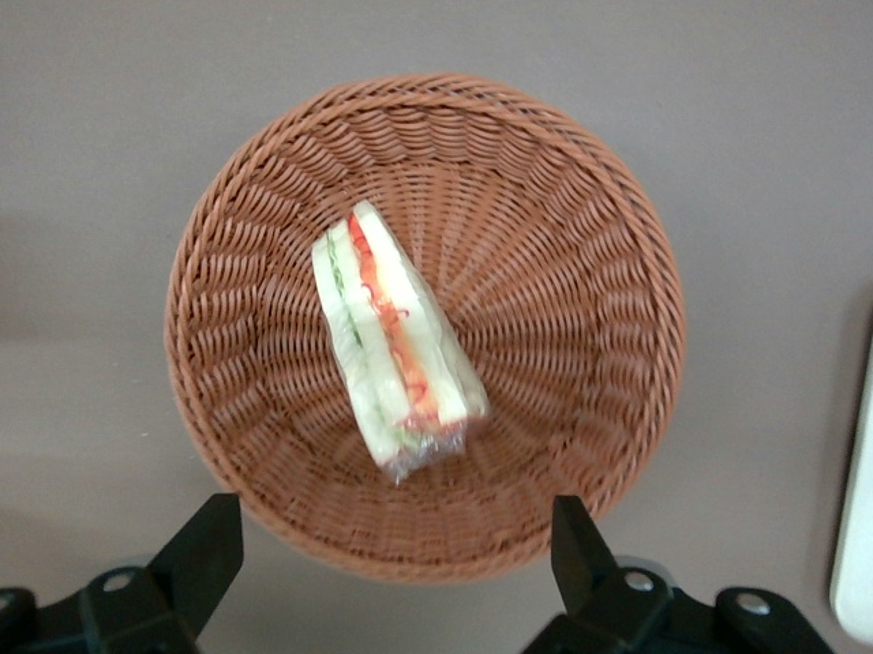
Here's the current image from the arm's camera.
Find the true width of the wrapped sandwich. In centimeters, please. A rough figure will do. 5cm
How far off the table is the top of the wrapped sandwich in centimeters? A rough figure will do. 13cm
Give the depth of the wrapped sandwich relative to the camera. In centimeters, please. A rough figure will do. 23cm
